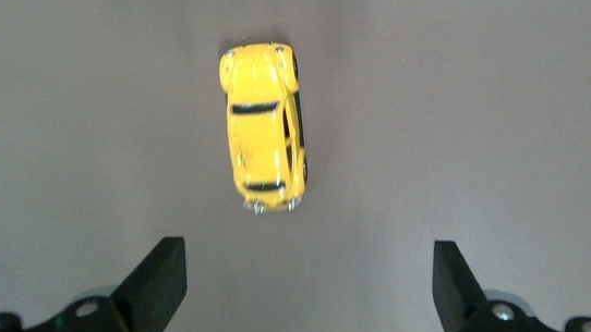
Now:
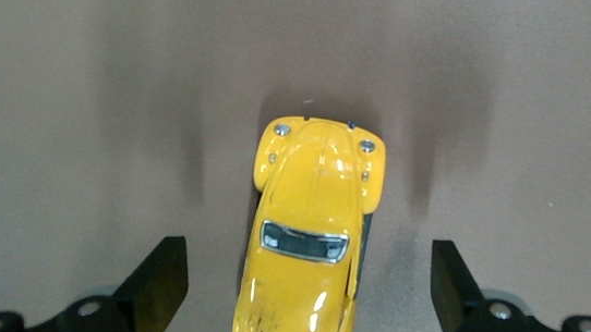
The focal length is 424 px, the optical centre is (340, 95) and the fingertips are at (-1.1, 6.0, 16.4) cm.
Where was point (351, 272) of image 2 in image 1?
[288, 121]
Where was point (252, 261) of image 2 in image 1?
[230, 127]
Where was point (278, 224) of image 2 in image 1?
[239, 103]
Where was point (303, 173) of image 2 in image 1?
[246, 73]
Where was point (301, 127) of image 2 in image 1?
[241, 50]
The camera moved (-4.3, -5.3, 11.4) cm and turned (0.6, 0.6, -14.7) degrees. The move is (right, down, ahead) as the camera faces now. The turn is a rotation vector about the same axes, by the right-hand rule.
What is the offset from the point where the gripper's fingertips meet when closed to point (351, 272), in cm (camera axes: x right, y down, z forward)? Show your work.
Match in image 1: (288, 121)
Lens distortion: small
Corrected for the turn = (288, 121) rotated by (-0.6, -0.6, 14.7) degrees = (278, 111)
Shift in y = 111 - 272 = -161 px
Pixels from centre = 111 - 95 = 16 px
Depth = (focal length × move down - pixels from centre × move ahead) / shift = (424 × (-5.3) - 16 × 11.4) / (-161) = (-2247.2 - 182.4) / (-161) = -2429.6 / (-161) = 15.1 cm
Right of the camera = (x - centre x) × depth / focal length = (351 - 340) × 15.1 / 424 = 0.4 cm
Down from the camera = (y - centre y) × depth / focal length = (272 - 95) × 15.1 / 424 = 6.3 cm
Offset = (right, down, depth) - fingertips = (0.4, 6.3, 15.1) - (-1.1, 6.0, 16.4) = (1.5, 0.3, -1.3) cm
Is that point where the fingertips would close? yes
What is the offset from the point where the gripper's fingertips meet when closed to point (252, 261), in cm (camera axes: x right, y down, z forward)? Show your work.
Match in image 1: (230, 127)
Lens distortion: small
Corrected for the turn = (230, 127) rotated by (-0.6, -0.6, 14.7) degrees = (220, 102)
Shift in y = 102 - 261 = -159 px
Pixels from centre = 102 - 95 = 7 px
Depth = (focal length × move down - pixels from centre × move ahead) / shift = (424 × (-5.3) - 7 × 11.4) / (-159) = (-2247.2 - 79.8) / (-159) = -2327 / (-159) = 14.6 cm
Right of the camera = (x - centre x) × depth / focal length = (252 - 340) × 14.6 / 424 = -3.0 cm
Down from the camera = (y - centre y) × depth / focal length = (261 - 95) × 14.6 / 424 = 5.7 cm
Offset = (right, down, depth) - fingertips = (-3.0, 5.7, 14.6) - (-1.1, 6.0, 16.4) = (-1.9, -0.3, -1.8) cm
Is that point where the fingertips would close? maybe
